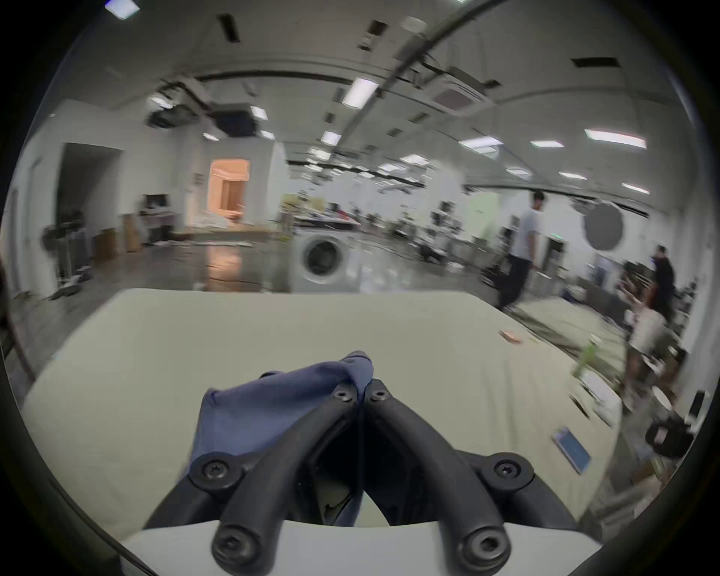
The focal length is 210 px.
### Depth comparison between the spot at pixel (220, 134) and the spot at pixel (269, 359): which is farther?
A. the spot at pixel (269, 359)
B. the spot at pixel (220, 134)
B

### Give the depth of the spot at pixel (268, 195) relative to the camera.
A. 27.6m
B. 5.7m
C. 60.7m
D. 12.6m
B

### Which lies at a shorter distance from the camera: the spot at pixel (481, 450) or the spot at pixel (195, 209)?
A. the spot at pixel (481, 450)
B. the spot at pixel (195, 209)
A

